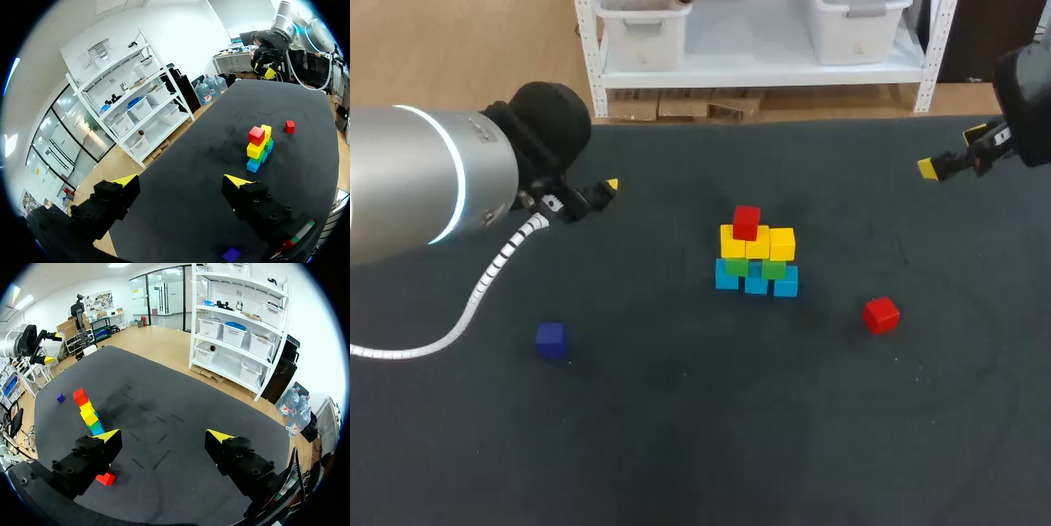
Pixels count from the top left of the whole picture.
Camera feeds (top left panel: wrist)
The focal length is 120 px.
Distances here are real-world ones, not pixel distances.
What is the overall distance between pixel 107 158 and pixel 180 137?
2.755m

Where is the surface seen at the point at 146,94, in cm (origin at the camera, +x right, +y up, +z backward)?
(-46.7, 54.2, -150.3)

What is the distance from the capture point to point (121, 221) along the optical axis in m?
0.305

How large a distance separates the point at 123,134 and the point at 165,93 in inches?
31.47

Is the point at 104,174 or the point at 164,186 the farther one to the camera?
the point at 104,174

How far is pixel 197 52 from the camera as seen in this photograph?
2.040 metres

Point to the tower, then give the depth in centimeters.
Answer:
(258,147), 21.9 centimeters

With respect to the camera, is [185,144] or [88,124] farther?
[88,124]

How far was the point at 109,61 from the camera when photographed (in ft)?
3.533

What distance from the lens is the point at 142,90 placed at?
174.6 cm

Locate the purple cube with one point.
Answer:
(231, 255)

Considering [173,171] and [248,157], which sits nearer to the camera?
[248,157]

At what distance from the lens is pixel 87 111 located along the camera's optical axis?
212.3cm

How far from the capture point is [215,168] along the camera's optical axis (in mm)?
335

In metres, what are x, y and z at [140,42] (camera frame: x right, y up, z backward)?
(-0.642, 1.487, -1.357)

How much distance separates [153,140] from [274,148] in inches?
63.26

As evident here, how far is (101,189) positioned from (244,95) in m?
0.682

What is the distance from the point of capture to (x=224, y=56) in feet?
6.178

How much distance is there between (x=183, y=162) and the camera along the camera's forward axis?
41.1cm
